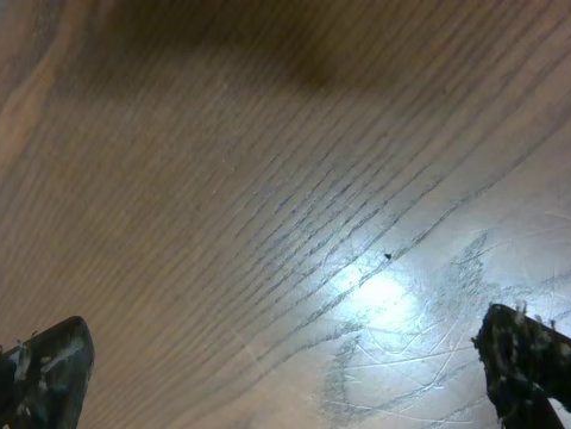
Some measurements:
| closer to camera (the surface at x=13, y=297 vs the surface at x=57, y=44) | The surface at x=57, y=44 |
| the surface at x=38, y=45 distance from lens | 16.5 cm |
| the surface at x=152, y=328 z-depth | 20.6 cm |
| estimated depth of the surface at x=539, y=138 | 15.5 cm |
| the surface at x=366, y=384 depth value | 20.2 cm |
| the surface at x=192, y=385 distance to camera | 21.5 cm |
